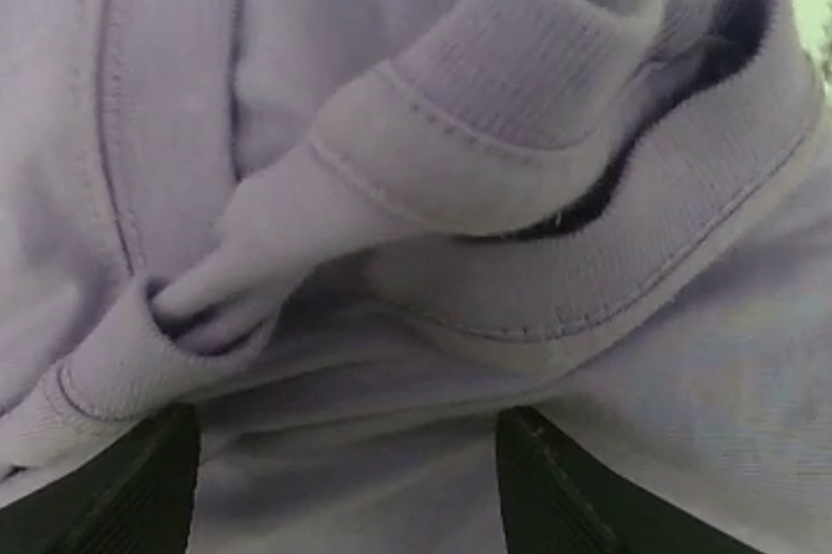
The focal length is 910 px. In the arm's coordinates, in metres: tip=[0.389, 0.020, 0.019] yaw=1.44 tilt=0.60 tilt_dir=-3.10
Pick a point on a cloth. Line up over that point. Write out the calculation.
Cloth: pixel (77, 84)
Where the gripper would land: (344, 421)
Error right in the picture ≈ -0.041 m
Error up in the picture ≈ 0.054 m
Picture right, in the arm's axes = (cos(yaw), sin(yaw)) = (cos(1.44), sin(1.44)) = (0.130, 0.991)
Picture up, in the arm's axes = (-sin(yaw), cos(yaw)) = (-0.991, 0.130)
Move = error right × picture right + error up × picture up = -0.041 × (0.130, 0.991) + 0.054 × (-0.991, 0.130) = (-0.059, -0.034) m
Goal = tip + move = (0.389, 0.020) + (-0.059, -0.034) = (0.330, -0.014) m
Length of the move = √((-0.059)² + (-0.034)²) = 0.068 m
Lined up to begin with (within 0.02 m)? 0.068 ≥ 0.02, so no
